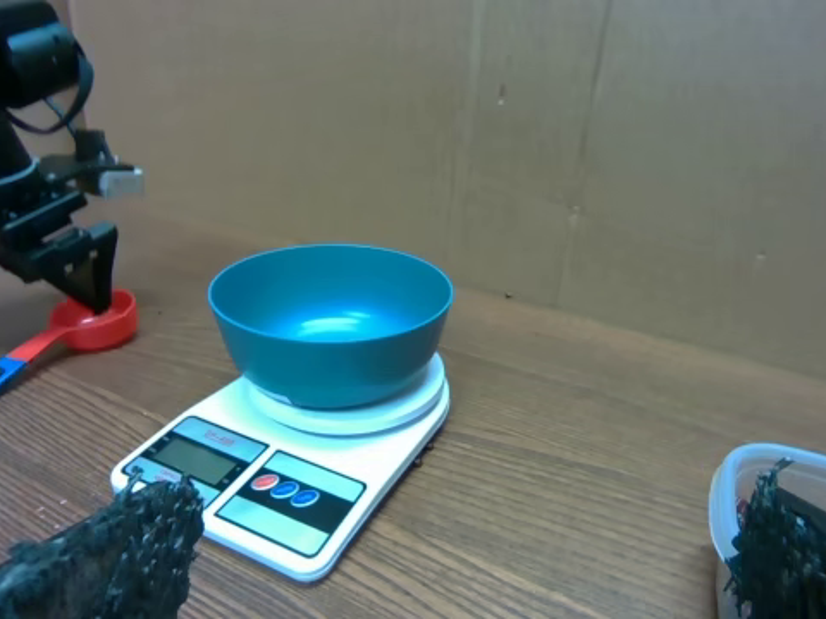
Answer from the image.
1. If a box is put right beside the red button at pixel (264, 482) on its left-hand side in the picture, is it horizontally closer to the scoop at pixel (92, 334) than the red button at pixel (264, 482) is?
yes
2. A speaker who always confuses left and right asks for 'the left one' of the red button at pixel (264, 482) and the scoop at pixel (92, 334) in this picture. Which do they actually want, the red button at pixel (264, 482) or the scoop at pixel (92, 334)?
the red button
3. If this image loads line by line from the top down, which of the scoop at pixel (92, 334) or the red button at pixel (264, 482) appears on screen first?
the scoop
